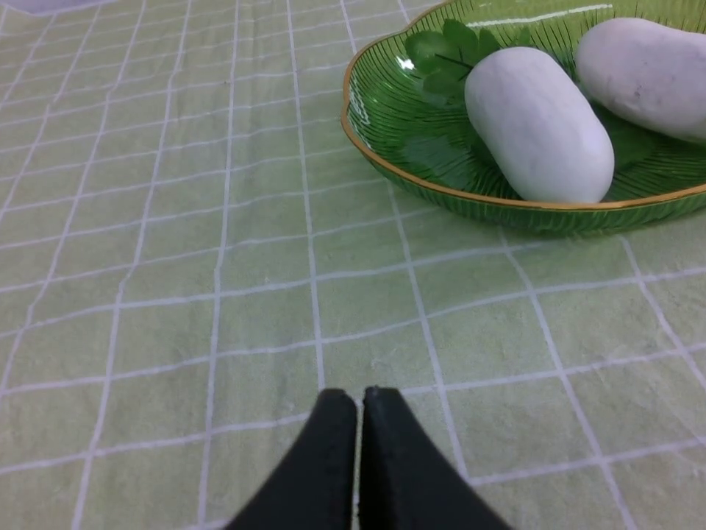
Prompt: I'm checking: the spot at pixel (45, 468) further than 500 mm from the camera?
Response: nope

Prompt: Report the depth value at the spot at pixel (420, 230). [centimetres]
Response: About 34.2 cm from the camera.

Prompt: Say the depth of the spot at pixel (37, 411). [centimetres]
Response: Maybe 28.5 cm.

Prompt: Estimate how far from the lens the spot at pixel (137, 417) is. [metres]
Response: 0.276 m, roughly.

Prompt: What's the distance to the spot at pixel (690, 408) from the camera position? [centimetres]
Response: Depth: 24.5 cm.

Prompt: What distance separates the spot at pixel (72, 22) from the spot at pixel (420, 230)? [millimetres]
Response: About 500 mm apart.

